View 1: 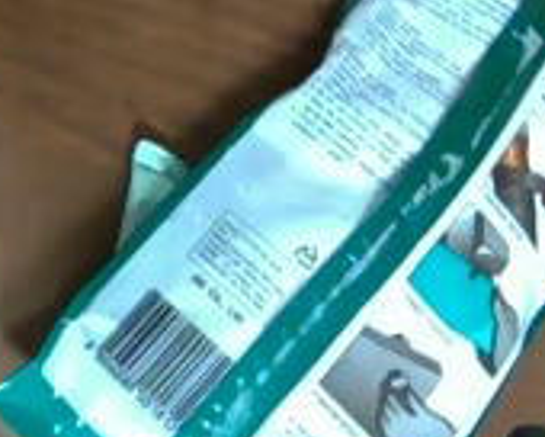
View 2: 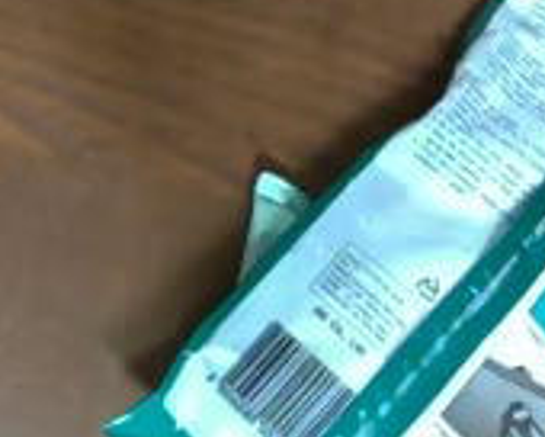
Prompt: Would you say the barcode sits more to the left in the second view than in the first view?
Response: no

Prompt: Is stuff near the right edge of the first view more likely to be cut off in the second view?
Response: yes

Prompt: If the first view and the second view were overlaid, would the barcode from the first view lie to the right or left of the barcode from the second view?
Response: left

